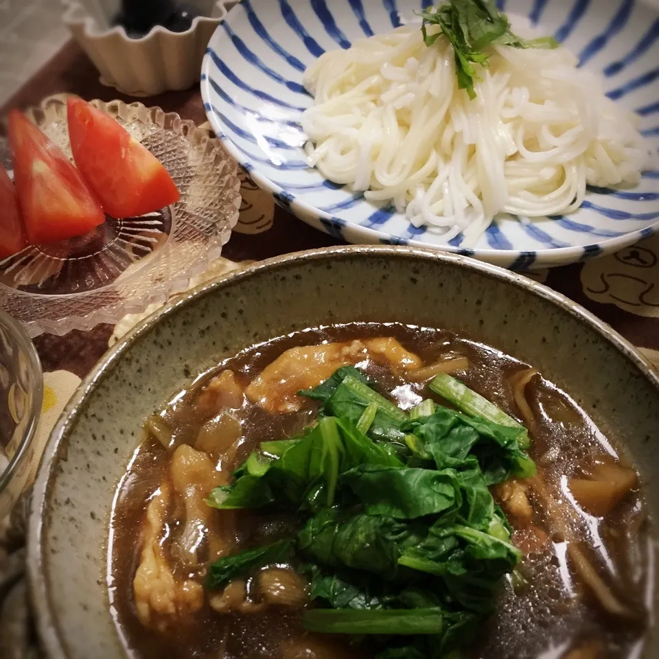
length estimate for the white udon noodles: 15 centimeters
nearest pick (the white udon noodles, the chicken piece in broth seen at (320, 369)): The chicken piece in broth
range the tomato wedge seen at (48, 187) to the white udon noodles seen at (463, 137): 17 centimeters
